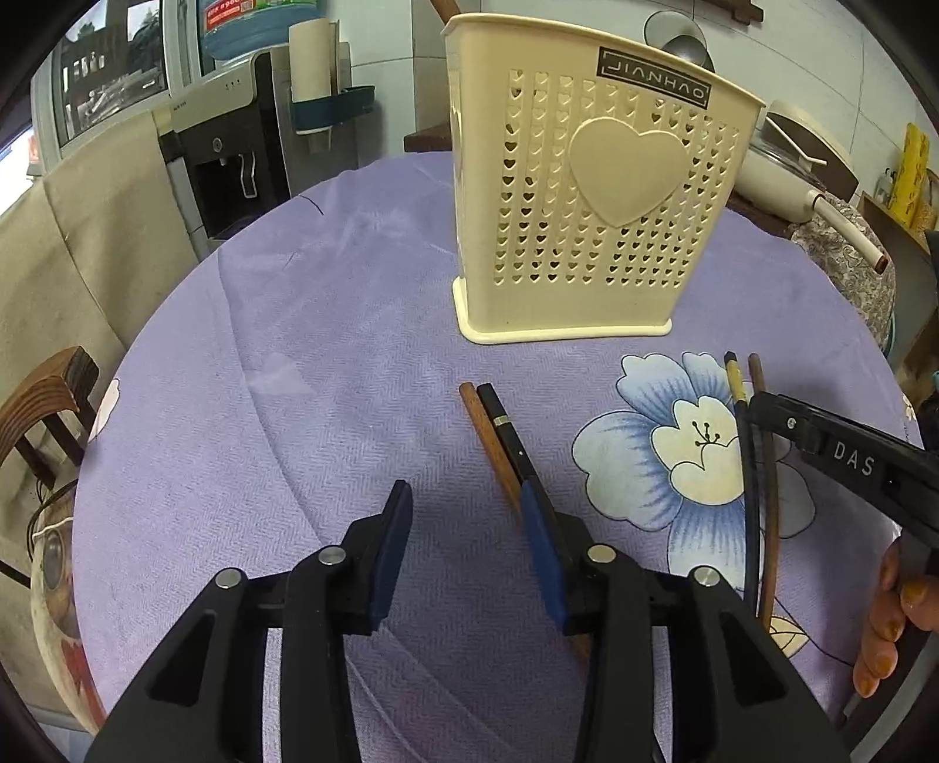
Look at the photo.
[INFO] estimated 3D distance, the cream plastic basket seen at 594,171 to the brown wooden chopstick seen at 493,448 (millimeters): 118
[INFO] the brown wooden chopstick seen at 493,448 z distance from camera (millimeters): 141
